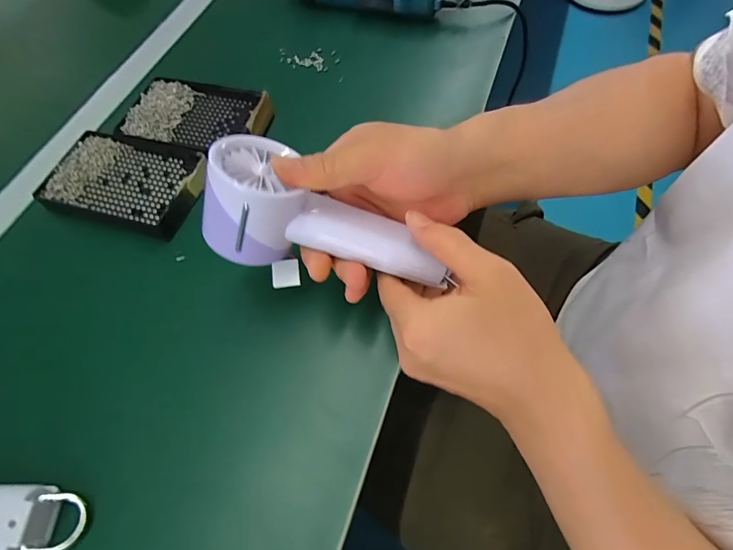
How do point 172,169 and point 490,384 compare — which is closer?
point 490,384

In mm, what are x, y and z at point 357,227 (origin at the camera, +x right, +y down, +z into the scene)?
(-6, -32, 266)

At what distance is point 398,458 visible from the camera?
1.278 feet

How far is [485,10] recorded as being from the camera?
490 millimetres

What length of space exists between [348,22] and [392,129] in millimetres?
340

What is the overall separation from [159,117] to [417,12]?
324mm

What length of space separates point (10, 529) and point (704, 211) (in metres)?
0.495

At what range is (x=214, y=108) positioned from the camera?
0.419m

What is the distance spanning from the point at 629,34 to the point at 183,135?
84.98 inches

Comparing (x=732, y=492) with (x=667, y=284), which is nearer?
(x=732, y=492)

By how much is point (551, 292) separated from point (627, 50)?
6.395 ft

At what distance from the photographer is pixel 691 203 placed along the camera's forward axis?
0.297 m

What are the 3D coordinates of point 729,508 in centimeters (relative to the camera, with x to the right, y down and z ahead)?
(20.2, 13.0, 22.0)

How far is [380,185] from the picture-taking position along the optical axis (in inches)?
9.87

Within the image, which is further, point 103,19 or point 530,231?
point 103,19

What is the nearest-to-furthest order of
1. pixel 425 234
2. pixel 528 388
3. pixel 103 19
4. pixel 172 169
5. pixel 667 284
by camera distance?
pixel 528 388 → pixel 425 234 → pixel 667 284 → pixel 172 169 → pixel 103 19

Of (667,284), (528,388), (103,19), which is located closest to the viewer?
(528,388)

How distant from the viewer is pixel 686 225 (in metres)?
0.302

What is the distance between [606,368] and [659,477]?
8.3cm

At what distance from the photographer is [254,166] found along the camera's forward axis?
0.246 metres

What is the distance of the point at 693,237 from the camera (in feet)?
0.956

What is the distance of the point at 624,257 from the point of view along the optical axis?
373 mm

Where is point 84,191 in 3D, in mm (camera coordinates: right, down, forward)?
(-267, -79, 374)
